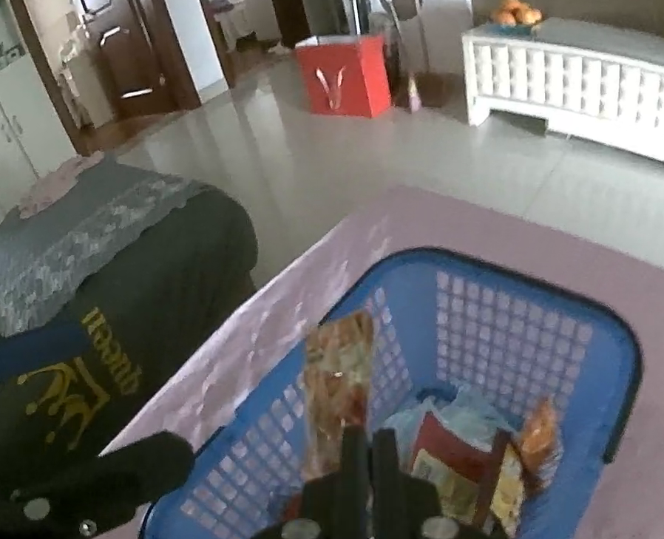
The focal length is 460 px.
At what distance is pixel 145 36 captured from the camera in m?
2.45

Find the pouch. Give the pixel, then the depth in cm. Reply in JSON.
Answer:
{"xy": [339, 389], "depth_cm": 13.3}

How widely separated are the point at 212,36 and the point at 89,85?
1.24 m

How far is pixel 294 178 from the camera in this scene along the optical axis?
163.6cm

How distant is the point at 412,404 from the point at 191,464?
0.27m

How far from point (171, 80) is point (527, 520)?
9.844ft

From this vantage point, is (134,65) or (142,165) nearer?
(142,165)

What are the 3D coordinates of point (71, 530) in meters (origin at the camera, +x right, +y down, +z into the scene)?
(-0.063, 0.058, 0.079)

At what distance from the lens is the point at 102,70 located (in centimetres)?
295.4

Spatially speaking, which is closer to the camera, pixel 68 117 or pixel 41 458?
pixel 41 458

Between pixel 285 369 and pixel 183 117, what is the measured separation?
9.048 feet

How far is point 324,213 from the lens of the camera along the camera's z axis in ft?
4.66

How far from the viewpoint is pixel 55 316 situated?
0.58 meters

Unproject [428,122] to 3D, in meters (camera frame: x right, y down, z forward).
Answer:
(0.380, -0.606, 1.747)

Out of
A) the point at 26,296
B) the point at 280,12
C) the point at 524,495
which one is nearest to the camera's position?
the point at 524,495

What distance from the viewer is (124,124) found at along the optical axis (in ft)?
9.97

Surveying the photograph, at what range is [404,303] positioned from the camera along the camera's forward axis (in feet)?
1.02

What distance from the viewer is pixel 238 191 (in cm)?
168.4

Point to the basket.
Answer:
(518, 273)
